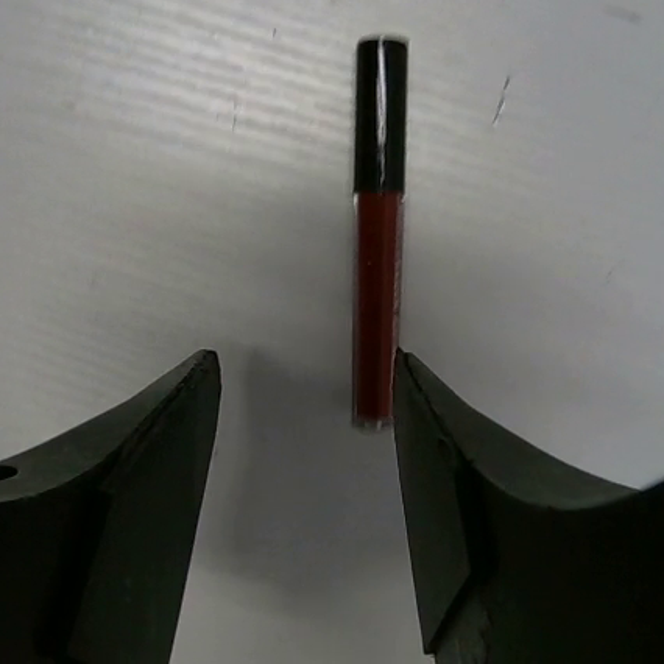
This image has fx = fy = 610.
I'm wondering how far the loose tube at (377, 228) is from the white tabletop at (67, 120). about 8.8 cm
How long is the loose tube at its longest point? about 10.3 cm
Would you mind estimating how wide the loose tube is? about 1.3 cm
